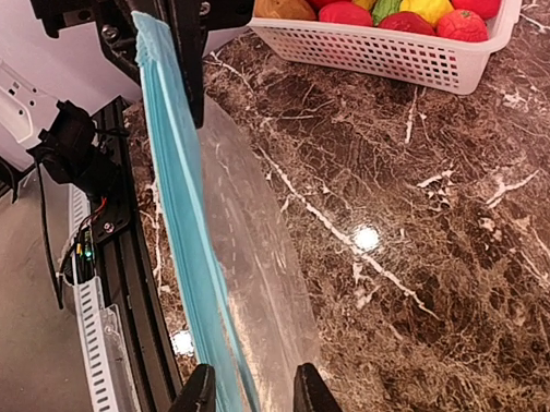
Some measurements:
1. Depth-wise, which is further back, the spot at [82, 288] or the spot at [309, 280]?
Out of the spot at [82, 288] and the spot at [309, 280], the one further from the camera is the spot at [82, 288].
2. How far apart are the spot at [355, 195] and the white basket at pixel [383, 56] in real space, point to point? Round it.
The distance of the spot at [355, 195] from the white basket at pixel [383, 56] is about 0.16 m.
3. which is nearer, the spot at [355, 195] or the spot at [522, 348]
Of the spot at [355, 195] and the spot at [522, 348], the shallower in depth is the spot at [522, 348].
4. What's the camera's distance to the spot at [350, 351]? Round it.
Measured from the camera, the spot at [350, 351] is 0.30 m away.
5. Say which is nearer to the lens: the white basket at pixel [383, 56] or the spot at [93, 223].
From the camera's viewpoint, the closer of the white basket at pixel [383, 56] and the spot at [93, 223] is the white basket at pixel [383, 56].
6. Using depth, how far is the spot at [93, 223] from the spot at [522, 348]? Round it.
A string stretched from the spot at [93, 223] to the spot at [522, 348] would measure 0.52 m.
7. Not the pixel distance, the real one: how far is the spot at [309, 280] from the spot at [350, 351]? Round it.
Measured point to point, the spot at [309, 280] and the spot at [350, 351] are 0.08 m apart.
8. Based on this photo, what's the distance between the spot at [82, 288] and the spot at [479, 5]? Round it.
A string stretched from the spot at [82, 288] to the spot at [479, 5] would measure 0.62 m.
